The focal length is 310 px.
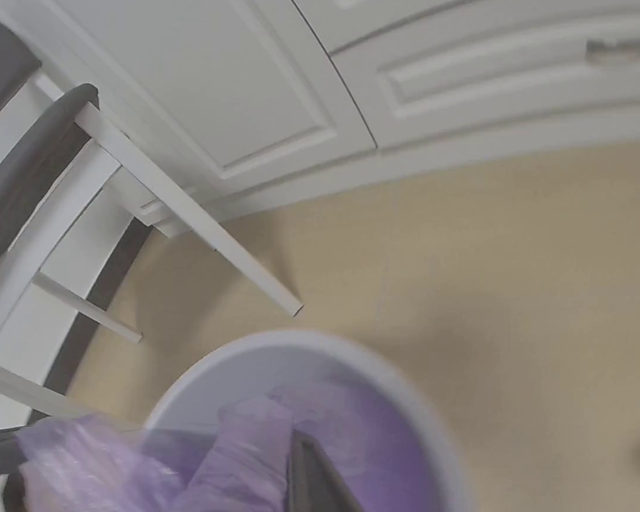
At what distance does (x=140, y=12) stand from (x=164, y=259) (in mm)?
716

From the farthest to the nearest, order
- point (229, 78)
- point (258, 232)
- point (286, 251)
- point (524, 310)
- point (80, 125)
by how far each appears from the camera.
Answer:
point (258, 232) → point (286, 251) → point (229, 78) → point (524, 310) → point (80, 125)

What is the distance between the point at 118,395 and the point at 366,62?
0.868 metres

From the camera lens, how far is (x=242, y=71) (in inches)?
17.52

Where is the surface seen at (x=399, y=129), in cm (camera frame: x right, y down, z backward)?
(13.3, -20.6, -48.4)

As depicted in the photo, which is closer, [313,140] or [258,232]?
[313,140]

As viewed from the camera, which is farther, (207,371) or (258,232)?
(258,232)

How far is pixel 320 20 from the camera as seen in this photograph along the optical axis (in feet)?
1.178

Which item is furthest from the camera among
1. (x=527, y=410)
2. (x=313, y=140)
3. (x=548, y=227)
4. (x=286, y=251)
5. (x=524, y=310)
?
(x=286, y=251)

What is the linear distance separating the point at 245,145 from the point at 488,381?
0.561 meters

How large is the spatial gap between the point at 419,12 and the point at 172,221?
848 mm

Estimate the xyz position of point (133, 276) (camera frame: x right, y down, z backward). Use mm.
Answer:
(-669, 68, -971)

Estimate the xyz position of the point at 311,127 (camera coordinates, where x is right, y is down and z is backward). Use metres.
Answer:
(-0.011, -0.225, -0.520)

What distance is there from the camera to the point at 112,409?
587 mm

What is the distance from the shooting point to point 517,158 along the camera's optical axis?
0.466 m

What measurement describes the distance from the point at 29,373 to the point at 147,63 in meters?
0.987

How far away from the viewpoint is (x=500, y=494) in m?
0.231

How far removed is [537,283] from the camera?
34.4 cm

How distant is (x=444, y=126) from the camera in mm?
460

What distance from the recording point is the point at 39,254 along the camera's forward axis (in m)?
0.244

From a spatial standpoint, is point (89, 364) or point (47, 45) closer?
point (47, 45)

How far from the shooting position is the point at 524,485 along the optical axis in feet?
0.739

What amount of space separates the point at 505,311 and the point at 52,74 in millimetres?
926
